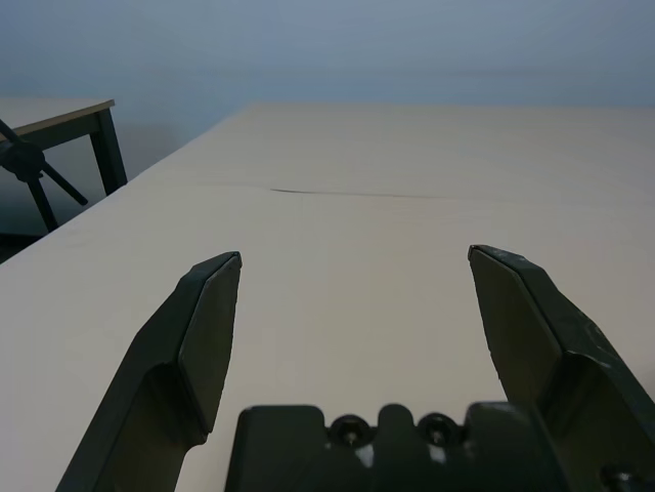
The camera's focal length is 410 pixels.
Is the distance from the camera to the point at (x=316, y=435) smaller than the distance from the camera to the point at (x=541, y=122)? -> Yep.
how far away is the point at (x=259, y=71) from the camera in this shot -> 44.1 inches.
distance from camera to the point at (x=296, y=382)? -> 8.9 inches.
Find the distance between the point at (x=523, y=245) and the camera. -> 14.7 inches.
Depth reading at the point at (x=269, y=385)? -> 8.9 inches.
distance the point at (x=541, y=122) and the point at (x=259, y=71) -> 29.0 inches.
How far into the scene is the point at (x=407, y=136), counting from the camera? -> 28.5 inches.
